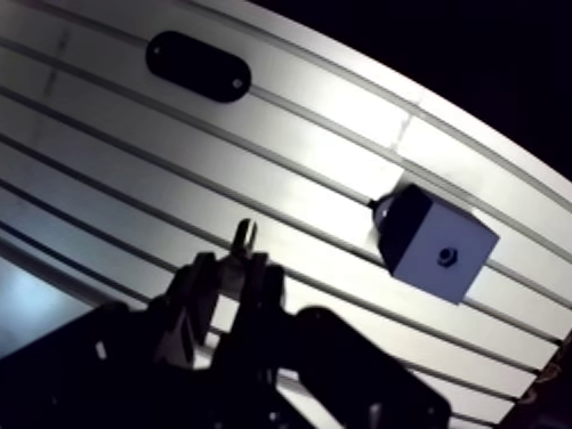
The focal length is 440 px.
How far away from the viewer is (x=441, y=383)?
0.483 metres

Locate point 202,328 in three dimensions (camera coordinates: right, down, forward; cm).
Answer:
(-3.0, 4.1, 15.2)

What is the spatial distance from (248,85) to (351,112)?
0.097m

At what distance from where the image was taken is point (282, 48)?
0.387 metres

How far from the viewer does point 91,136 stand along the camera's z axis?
1.338 ft

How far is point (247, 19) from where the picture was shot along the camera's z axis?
372 mm

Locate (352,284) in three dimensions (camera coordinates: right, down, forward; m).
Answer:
(0.068, 0.072, 0.445)

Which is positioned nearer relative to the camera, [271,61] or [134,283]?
[271,61]

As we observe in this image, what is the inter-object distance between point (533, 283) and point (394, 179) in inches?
8.63

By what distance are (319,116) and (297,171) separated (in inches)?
2.22

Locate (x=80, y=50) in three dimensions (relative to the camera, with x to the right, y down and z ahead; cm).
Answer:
(-20.6, -16.3, 38.0)

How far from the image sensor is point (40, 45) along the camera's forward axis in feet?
1.240

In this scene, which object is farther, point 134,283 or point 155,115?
point 134,283

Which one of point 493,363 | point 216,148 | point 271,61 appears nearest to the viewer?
point 271,61

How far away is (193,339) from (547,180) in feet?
1.356

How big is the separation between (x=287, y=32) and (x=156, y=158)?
0.173m

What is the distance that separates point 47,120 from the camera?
0.402 m

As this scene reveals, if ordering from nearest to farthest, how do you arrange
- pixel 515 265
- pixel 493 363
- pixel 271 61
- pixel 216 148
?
pixel 271 61, pixel 216 148, pixel 515 265, pixel 493 363

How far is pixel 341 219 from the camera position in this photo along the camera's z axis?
0.425 metres

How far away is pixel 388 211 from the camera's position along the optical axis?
41.1 centimetres

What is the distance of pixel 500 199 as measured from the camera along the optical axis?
0.413 m

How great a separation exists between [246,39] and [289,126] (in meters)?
0.091

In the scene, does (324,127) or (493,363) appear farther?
(493,363)
